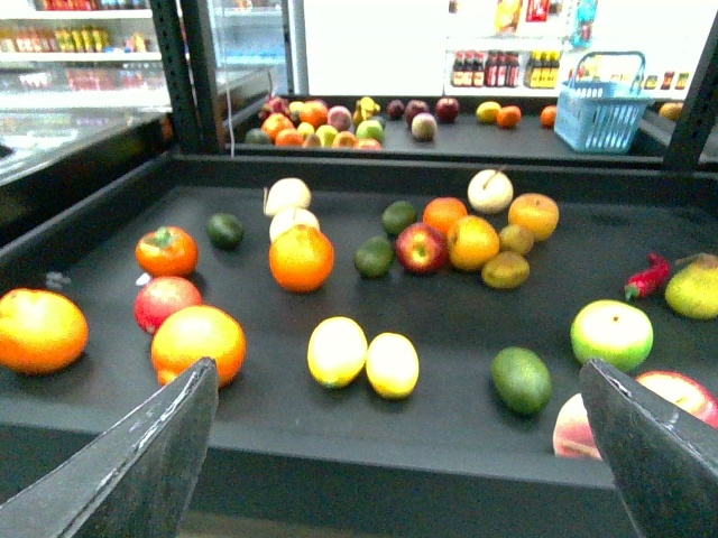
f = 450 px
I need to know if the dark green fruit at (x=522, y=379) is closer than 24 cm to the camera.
no

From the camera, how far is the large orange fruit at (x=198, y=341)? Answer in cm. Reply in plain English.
From the viewpoint of this photo, the large orange fruit at (x=198, y=341) is 45.9 cm away.

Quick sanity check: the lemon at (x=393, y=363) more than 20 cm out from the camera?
yes

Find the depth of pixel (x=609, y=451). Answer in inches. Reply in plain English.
From the viewpoint of this photo, pixel (x=609, y=451) is 3.5 in away.

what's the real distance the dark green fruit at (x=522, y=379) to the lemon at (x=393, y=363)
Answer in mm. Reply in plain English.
The Euclidean distance from the dark green fruit at (x=522, y=379) to the lemon at (x=393, y=363) measures 134 mm.

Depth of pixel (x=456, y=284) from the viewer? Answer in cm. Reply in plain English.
Measured from the camera, pixel (x=456, y=284) is 69.1 cm away.

